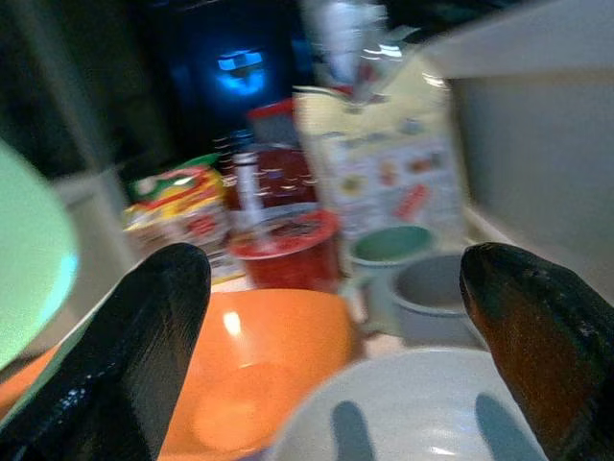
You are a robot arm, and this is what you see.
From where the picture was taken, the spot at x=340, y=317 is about 12 in away.
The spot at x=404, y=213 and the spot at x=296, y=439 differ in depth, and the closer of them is the spot at x=296, y=439.
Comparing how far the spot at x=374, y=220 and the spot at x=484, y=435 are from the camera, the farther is the spot at x=374, y=220.
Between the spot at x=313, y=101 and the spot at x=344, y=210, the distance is 5 in.
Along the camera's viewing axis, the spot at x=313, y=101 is 17 in out.
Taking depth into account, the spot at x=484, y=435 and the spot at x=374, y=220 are 10 in apart.
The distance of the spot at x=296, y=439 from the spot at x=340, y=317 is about 5 in.
